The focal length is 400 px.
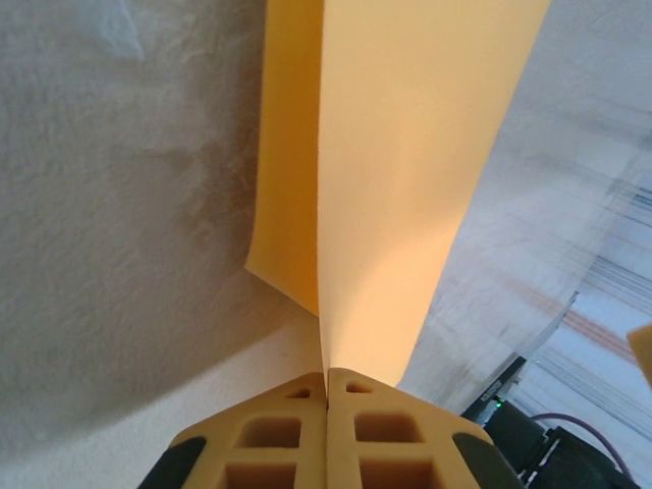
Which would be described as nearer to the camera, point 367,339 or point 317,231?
point 317,231

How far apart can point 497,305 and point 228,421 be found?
0.244 metres

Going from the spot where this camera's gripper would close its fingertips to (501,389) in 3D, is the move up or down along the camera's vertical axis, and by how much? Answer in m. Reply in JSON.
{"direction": "down", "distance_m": 0.143}

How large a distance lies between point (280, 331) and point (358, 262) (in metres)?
0.028

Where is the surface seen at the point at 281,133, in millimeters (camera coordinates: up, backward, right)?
(19, -70, -7)

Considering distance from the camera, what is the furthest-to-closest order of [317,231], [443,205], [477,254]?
[477,254]
[443,205]
[317,231]

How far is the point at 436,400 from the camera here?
0.955ft

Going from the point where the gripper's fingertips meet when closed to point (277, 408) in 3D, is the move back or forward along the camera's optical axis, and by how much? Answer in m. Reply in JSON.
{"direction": "back", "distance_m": 0.021}

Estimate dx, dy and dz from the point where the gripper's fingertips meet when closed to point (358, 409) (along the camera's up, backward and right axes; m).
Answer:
(0.004, 0.022, 0.006)

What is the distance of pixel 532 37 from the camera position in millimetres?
117

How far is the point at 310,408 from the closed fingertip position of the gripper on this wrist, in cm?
2.2

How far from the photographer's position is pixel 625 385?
637 millimetres

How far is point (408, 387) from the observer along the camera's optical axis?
0.715 feet

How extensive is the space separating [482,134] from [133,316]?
11.1 cm

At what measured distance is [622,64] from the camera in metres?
0.193

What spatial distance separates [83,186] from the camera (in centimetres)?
5.4

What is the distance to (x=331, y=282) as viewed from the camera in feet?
0.346

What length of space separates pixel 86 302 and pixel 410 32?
7.8 centimetres

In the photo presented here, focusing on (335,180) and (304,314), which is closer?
(335,180)

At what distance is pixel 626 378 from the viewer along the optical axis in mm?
633

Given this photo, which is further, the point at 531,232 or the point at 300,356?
the point at 531,232

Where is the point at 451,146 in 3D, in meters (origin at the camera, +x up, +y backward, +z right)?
(0.028, -0.115, 0.038)

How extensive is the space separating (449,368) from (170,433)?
214 mm

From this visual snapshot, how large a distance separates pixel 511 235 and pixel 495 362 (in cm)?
23.7

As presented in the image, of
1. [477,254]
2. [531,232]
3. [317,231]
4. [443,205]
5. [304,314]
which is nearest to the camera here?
[317,231]

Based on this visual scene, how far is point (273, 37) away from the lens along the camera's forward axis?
61 millimetres

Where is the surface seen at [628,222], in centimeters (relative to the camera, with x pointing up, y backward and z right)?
(2.8, -56.5, 44.1)
